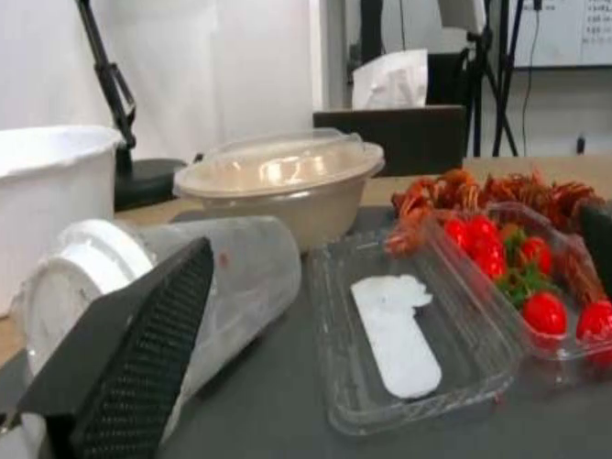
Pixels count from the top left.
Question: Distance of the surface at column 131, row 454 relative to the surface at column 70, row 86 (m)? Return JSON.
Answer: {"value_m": 0.840}

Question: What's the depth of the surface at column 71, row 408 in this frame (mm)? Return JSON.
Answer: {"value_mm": 73}

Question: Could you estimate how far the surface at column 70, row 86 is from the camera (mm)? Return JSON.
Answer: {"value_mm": 805}

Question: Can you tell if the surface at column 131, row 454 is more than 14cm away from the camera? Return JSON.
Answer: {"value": false}

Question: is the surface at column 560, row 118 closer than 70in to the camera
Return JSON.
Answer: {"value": false}

